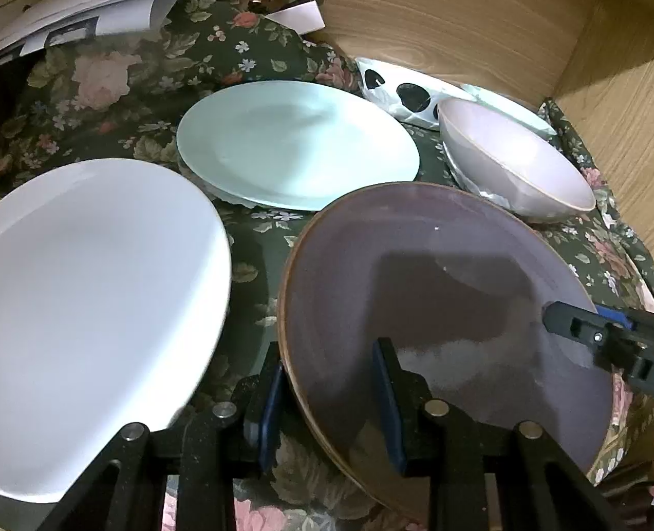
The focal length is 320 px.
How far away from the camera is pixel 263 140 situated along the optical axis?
9.03 inches

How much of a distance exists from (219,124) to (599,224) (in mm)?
440

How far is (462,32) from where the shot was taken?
319mm

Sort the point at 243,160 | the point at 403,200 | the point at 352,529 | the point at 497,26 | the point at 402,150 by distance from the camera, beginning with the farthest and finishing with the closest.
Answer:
the point at 497,26 > the point at 402,150 > the point at 243,160 > the point at 403,200 > the point at 352,529

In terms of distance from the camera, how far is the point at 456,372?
0.131m

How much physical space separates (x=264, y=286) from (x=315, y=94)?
22.0 cm

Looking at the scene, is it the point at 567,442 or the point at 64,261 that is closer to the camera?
the point at 567,442

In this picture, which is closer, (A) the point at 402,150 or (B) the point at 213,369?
(B) the point at 213,369

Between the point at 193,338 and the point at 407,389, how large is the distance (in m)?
0.078

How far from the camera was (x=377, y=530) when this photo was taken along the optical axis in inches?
3.64

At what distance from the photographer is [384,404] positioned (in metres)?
0.089

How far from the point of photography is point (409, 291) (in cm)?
15.6

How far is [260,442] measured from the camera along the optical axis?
69 millimetres

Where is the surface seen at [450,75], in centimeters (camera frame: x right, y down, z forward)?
(18.0, -28.1, 37.9)

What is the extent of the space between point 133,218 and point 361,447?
0.527ft

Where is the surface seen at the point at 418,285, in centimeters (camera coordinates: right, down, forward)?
(4.8, 1.0, 16.0)

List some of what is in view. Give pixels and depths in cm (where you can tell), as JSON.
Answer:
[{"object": "flowered cloth", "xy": [255, 257], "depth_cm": 15.9}, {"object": "mint plate", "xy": [296, 144], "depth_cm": 23.4}, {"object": "pale bowl", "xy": [512, 169]}, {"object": "white plate", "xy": [75, 308], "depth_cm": 11.8}, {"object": "purple plate", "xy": [435, 298], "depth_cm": 15.7}]

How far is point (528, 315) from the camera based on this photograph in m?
0.160
